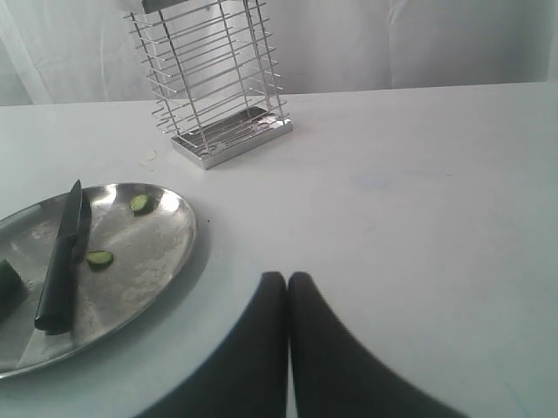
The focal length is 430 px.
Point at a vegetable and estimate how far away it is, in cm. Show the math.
Position in the image: (99, 260)
Opposite edges: (86, 260), (112, 260)
Size in pixels = 112 − 86 = 26 px
Actual size ≈ 2.5 cm
Distance from the camera = focal length × actual size ÷ size in pixels = 430 × 2.5 ÷ 26 = 41.3 cm
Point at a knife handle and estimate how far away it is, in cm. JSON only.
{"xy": [55, 311], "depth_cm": 34.5}
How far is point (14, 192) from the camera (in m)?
0.577
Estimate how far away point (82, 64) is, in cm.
90.7
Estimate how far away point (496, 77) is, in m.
0.708
